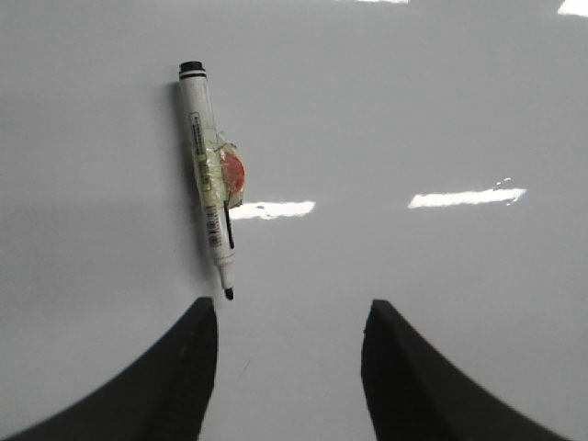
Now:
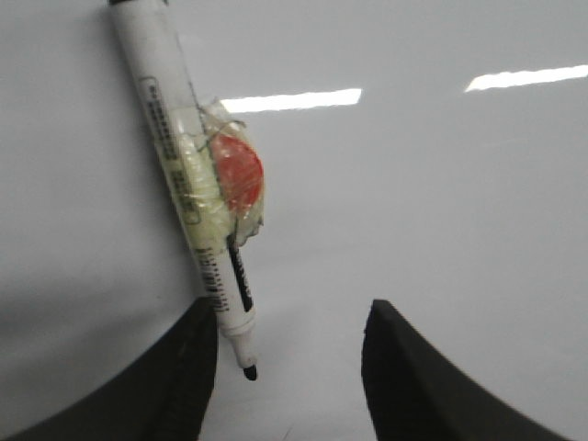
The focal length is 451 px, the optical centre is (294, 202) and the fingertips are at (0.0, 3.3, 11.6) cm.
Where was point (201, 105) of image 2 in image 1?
[217, 130]
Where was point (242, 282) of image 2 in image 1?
[230, 230]
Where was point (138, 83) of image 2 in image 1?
[188, 115]
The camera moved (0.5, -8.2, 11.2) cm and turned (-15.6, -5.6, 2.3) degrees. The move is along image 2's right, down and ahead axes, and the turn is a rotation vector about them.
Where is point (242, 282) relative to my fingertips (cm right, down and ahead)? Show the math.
In image 1: (230, 230)
Lens distortion: small
With the camera's turn undone = (230, 230) rotated by (15.6, 5.6, -2.3) degrees = (273, 108)
Disparity in y = 108 - 282 = -174 px
Pixels from centre = 108 - 202 = -94 px
Depth = (focal length * move down - pixels from centre * move ahead) / disparity = (451 * (-8.2) - (-94) * 11.2) / (-174) = (-3698.2 - (-1052.8)) / (-174) = -2645.4 / (-174) = 15.2 cm
Right of the camera = (x - centre x) * depth / focal length = (242 - 294) * 15.2 / 451 = -1.8 cm
Down from the camera = (y - centre y) * depth / focal length = (282 - 202) * 15.2 / 451 = 2.7 cm
From the fingertips = (right, down, depth) - fingertips = (-1.8, 2.7, 15.2) - (0.0, 3.3, 11.6) = (-1.8, -0.6, 3.6) cm
If I closed now, would that point be between the fingertips? no
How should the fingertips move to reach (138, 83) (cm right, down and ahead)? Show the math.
In image 1: (188, 115)
Lens distortion: small
With the camera's turn undone = (188, 115) rotated by (15.6, 5.6, -2.3) degrees = (220, -16)
Disparity in y = -16 - 83 = -99 px
Pixels from centre = -16 - 202 = -218 px
Depth = (focal length * move down - pixels from centre * move ahead) / disparity = (451 * (-8.2) - (-218) * 11.2) / (-99) = (-3698.2 - (-2441.6)) / (-99) = -1256.6 / (-99) = 12.7 cm
Right of the camera = (x - centre x) * depth / focal length = (138 - 294) * 12.7 / 451 = -4.4 cm
Down from the camera = (y - centre y) * depth / focal length = (83 - 202) * 12.7 / 451 = -3.4 cm
From the fingertips = (right, down, depth) - fingertips = (-4.4, -3.4, 12.7) - (0.0, 3.3, 11.6) = (-4.4, -6.7, 1.1) cm
If I closed now, would that point be between the fingertips? no
